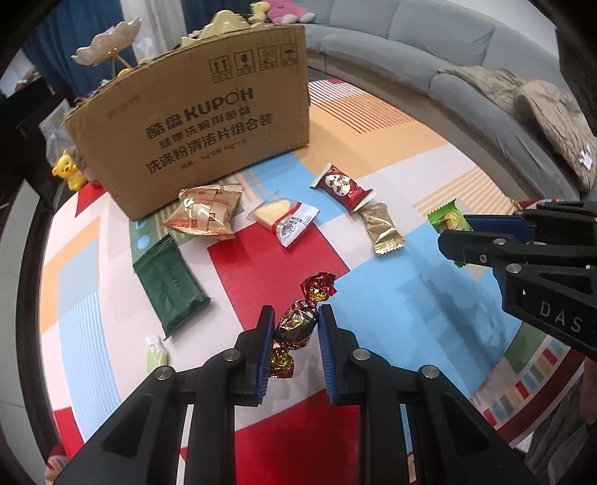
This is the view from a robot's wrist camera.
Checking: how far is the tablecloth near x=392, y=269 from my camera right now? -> 18.2 centimeters
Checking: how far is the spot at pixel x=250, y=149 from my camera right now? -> 22.6 centimeters
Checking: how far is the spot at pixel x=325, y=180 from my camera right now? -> 21.3 centimeters
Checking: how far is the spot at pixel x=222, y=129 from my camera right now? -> 18.9 centimeters
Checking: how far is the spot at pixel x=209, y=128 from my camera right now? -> 18.1 centimeters
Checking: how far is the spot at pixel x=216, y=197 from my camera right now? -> 18.9 centimeters
